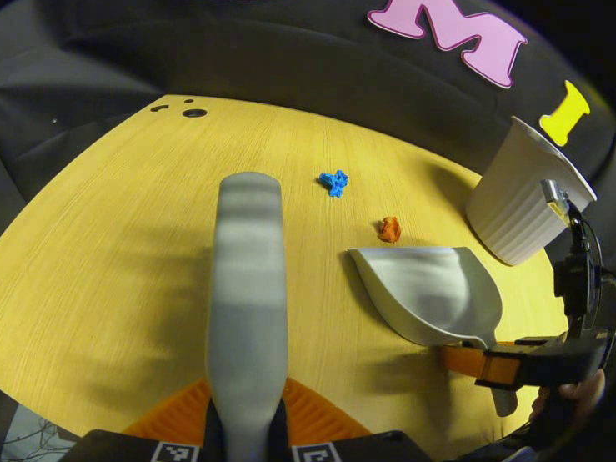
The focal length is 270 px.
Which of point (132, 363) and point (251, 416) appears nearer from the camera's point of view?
point (251, 416)

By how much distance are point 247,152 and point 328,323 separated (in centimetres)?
34.0

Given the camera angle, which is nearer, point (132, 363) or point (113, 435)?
point (113, 435)

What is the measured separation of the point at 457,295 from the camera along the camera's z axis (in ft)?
1.041

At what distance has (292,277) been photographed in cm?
28.1

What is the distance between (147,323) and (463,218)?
0.560m

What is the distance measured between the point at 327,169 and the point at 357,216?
0.121 meters

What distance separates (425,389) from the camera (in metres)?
0.220

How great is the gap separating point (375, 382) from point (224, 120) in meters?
0.573

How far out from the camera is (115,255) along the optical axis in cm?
23.2

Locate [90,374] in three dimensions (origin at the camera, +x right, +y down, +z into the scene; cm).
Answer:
(-18.0, 14.0, 13.9)

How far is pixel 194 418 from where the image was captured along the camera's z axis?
7.5 cm

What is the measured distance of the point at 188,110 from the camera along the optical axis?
512 millimetres

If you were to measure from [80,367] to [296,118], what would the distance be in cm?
64.4

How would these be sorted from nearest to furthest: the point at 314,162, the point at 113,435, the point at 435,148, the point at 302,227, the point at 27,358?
the point at 113,435, the point at 27,358, the point at 302,227, the point at 314,162, the point at 435,148

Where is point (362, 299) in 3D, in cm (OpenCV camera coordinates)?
(6.3, 8.4, 28.4)

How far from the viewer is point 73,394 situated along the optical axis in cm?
11.8

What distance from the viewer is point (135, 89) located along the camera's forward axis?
1.588ft

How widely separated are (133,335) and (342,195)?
0.349 meters

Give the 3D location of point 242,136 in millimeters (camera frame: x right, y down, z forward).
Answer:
(-114, -208, 472)

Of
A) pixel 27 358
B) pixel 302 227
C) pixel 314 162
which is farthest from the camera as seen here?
pixel 314 162

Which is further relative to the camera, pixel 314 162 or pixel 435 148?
pixel 435 148

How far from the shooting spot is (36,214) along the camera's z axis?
22.9 centimetres
